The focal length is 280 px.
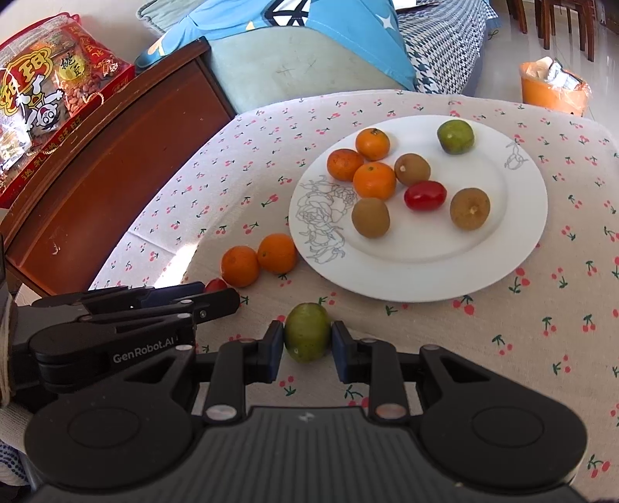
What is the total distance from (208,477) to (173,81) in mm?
501

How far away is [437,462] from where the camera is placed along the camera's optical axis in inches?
1.55

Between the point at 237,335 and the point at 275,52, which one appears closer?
the point at 237,335

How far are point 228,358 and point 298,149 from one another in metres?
0.284

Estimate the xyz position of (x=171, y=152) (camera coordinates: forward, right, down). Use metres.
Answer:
(0.406, -0.214, -0.174)

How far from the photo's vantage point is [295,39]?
0.991 ft

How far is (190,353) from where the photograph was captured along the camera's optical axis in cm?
8.3

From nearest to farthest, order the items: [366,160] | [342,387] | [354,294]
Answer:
[342,387]
[354,294]
[366,160]

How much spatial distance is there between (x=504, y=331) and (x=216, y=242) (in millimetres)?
245

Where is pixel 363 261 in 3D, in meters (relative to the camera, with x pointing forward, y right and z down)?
(0.182, 0.038, 0.001)

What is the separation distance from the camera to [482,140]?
0.202 meters

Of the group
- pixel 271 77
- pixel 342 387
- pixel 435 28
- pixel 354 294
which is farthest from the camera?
pixel 435 28

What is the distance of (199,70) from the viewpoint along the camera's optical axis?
0.392 metres

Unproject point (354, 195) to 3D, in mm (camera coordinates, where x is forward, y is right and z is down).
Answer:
(230, 40, -53)

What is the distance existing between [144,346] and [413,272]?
0.492 ft

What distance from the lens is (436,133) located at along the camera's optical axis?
232 millimetres

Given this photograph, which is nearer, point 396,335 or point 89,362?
point 89,362

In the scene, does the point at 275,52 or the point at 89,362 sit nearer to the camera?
the point at 89,362

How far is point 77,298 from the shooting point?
0.534ft

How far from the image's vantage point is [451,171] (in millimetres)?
204

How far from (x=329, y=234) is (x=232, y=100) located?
0.406 metres

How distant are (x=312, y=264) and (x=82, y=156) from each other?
0.360 meters
